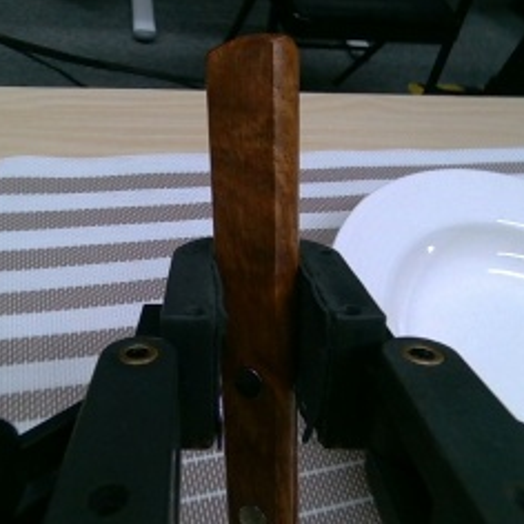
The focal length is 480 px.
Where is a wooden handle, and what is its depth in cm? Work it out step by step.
Location: (254, 365)
Edges: (223, 279), (294, 279)
Apparent span = 294 − 223 = 71 px
Physical span ≈ 1.3 cm
Depth = focal length × physical span / apparent span = 480 × 1.3 / 71 = 8.8 cm
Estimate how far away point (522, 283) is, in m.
0.24
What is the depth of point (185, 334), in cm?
7.6
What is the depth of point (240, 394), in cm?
9.3
